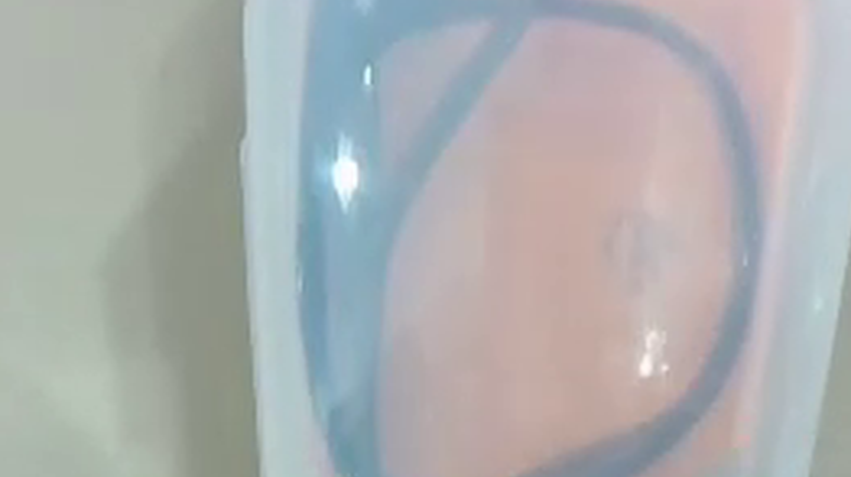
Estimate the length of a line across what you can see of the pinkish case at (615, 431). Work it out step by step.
True span ≈ 6.2 cm
Endpoints: (258, 431), (816, 431)
Span in pixels = 816 − 258 = 558 px
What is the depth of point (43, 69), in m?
0.134
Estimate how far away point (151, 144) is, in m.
0.137
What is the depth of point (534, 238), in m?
0.113
